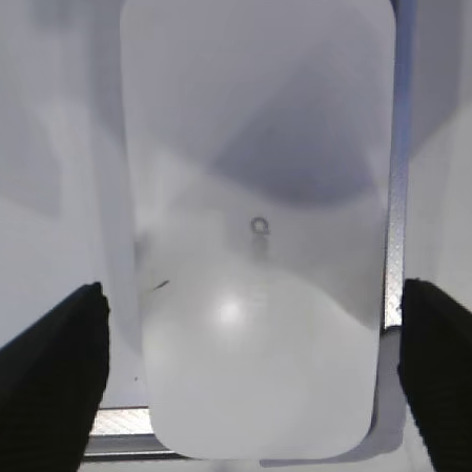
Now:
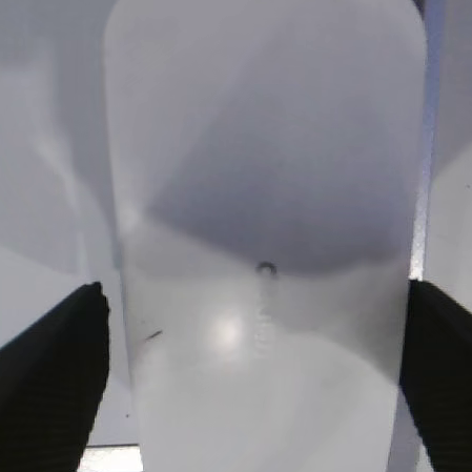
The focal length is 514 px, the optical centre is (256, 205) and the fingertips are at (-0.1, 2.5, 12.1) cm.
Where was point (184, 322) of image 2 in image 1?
[188, 274]
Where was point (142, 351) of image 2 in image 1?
[151, 301]
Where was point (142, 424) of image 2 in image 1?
[151, 379]
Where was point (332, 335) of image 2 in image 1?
[319, 284]
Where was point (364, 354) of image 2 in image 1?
[347, 305]
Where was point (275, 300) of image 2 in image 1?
[268, 253]
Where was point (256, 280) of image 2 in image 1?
[251, 235]
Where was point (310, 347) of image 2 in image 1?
[299, 298]
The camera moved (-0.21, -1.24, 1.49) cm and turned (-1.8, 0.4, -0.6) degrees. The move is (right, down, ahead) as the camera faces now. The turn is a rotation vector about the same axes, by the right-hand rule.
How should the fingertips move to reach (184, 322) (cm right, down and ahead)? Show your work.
Match in image 1: (188, 274)
Lens distortion: small
With the camera's turn undone = (188, 274) rotated by (1.8, -0.4, 0.6) degrees = (184, 257)
Shift in y = 257 - 322 = -65 px
Pixels from centre = 257 - 205 = 52 px
Depth = (focal length * move down - pixels from centre * move ahead) / shift = (514 * (-1.24) - 52 * 1.49) / (-65) = (-637.36 - 77.48) / (-65) = -714.84 / (-65) = 11.0 cm
Right of the camera = (x - centre x) * depth / focal length = (184 - 256) * 11.0 / 514 = -1.5 cm
Down from the camera = (y - centre y) * depth / focal length = (322 - 205) * 11.0 / 514 = 2.5 cm
From the fingertips = (right, down, depth) - fingertips = (-1.5, 2.5, 11.0) - (-0.1, 2.5, 12.1) = (-1.4, 0.0, -1.1) cm
Between the fingers? yes
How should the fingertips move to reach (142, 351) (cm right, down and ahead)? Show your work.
Match in image 1: (151, 301)
Lens distortion: small
With the camera's turn undone = (151, 301) rotated by (1.8, -0.4, 0.6) degrees = (147, 283)
Shift in y = 283 - 351 = -68 px
Pixels from centre = 283 - 205 = 78 px
Depth = (focal length * move down - pixels from centre * move ahead) / shift = (514 * (-1.24) - 78 * 1.49) / (-68) = (-637.36 - 116.22) / (-68) = -753.58 / (-68) = 11.1 cm
Right of the camera = (x - centre x) * depth / focal length = (142 - 256) * 11.1 / 514 = -2.5 cm
Down from the camera = (y - centre y) * depth / focal length = (351 - 205) * 11.1 / 514 = 3.2 cm
From the fingertips = (right, down, depth) - fingertips = (-2.5, 3.2, 11.1) - (-0.1, 2.5, 12.1) = (-2.4, 0.7, -1.0) cm
Between the fingers? maybe
